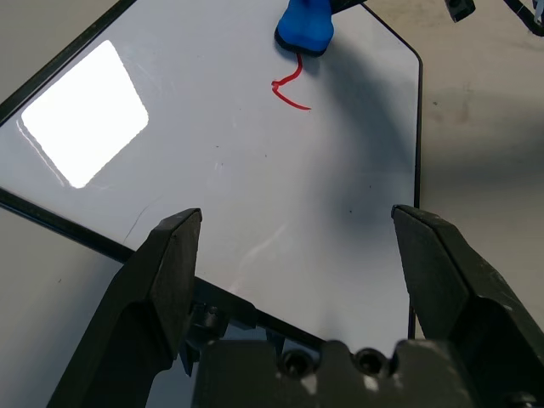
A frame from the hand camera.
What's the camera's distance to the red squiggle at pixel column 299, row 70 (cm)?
Looks like 12 centimeters.
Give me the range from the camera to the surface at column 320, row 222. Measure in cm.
10 centimeters, roughly.
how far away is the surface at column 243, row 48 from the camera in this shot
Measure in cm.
I'd estimate 11 centimeters.
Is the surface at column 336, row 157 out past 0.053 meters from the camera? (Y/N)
Y
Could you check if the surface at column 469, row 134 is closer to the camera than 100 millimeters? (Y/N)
N
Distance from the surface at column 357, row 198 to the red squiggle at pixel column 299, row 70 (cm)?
The distance is about 5 centimeters.
